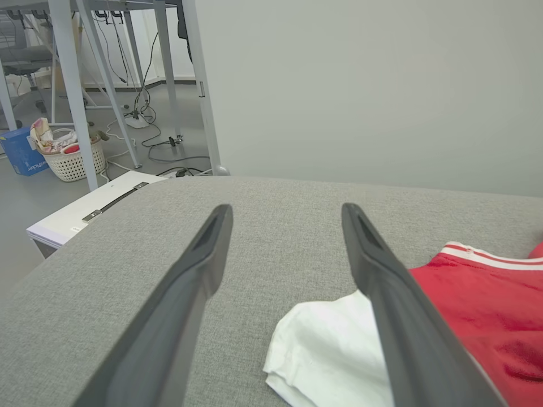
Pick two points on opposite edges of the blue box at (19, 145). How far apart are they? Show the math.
Real span ≈ 20.3 cm
Edge pixels: (12, 131), (34, 173)
Span in the image = √((34 - 12)² + (173 - 131)²) = 47 px
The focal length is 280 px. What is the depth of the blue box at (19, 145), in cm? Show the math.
Distance from the camera = focal length × real span / span in the image = 280 × 20.3 / 47 = 120.9 cm
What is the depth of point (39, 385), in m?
0.183
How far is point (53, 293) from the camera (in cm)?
25.7
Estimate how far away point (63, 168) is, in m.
1.164
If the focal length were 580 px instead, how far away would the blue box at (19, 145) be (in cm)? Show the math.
Distance from the camera = focal length × real span / span in the image = 580 × 20.3 / 47 = 250.5 cm
